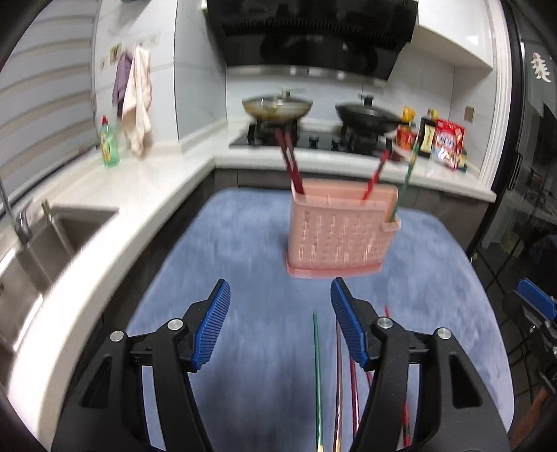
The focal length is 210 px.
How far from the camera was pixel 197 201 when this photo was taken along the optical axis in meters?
0.62

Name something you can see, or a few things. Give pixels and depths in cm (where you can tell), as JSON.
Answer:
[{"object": "steel sink", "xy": [52, 243]}, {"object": "green bottle", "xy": [109, 142], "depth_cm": 63.3}, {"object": "L-shaped white countertop", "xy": [166, 181], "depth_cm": 52.5}, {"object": "blue mat", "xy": [243, 250], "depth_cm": 40.5}]

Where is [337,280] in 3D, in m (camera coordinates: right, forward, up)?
(0.032, 0.114, -0.031)

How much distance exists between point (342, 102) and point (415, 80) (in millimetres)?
522

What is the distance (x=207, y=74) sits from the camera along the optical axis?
77.6 centimetres

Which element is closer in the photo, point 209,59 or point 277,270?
point 277,270

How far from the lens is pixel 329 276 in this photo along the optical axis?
0.36 meters

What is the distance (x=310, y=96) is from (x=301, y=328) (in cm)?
117.6

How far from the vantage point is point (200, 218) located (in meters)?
0.48

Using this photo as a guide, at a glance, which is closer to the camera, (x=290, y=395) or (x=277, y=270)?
(x=290, y=395)

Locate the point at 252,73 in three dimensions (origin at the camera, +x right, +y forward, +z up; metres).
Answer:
(-0.153, 0.984, 0.859)

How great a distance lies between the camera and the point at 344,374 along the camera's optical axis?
219mm

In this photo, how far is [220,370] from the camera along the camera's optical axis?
0.22m

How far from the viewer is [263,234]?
0.45m

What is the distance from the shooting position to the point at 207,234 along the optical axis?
44.0 cm

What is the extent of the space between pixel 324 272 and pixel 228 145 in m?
0.65

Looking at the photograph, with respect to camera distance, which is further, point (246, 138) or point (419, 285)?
point (246, 138)

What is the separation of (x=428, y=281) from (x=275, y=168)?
1.901ft
